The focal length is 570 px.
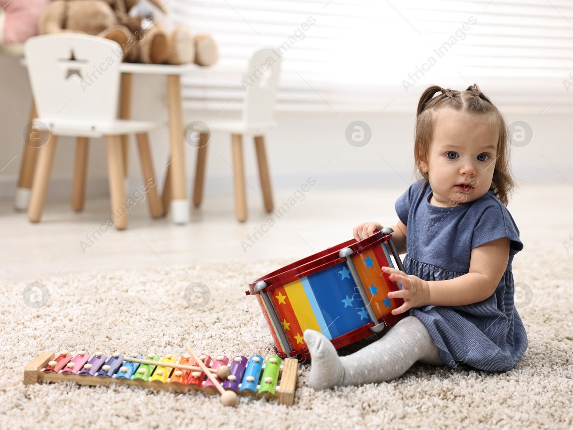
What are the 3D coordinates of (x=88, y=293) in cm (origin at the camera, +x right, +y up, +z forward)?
(-41, -16, 118)

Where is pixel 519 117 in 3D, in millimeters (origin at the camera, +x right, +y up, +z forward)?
(1337, 559, 3293)

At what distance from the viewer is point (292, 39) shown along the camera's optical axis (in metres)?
2.75

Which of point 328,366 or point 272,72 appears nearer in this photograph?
point 328,366

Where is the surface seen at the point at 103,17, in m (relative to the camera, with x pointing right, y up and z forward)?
(-0.67, 0.72, 2.09)

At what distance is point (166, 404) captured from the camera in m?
0.73

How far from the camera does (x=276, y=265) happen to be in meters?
1.47

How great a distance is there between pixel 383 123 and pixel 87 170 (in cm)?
152

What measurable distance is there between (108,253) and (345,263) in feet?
3.07

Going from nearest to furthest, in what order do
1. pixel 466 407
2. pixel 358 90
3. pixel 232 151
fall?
pixel 466 407
pixel 232 151
pixel 358 90

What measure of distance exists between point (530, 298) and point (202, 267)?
76cm

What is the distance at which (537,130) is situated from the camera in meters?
3.37

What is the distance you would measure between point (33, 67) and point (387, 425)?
163 centimetres

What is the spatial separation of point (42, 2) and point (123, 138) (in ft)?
1.87

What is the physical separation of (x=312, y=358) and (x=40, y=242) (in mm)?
1187

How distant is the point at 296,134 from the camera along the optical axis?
2874 mm

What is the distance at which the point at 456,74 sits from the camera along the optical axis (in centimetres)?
305

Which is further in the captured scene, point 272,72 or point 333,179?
point 333,179

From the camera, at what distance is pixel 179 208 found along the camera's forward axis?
1.98 m

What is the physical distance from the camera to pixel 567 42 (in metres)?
3.30

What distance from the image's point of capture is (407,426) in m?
0.70

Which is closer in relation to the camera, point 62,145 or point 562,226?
point 562,226

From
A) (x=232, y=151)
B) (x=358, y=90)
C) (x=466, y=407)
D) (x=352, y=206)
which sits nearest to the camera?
(x=466, y=407)
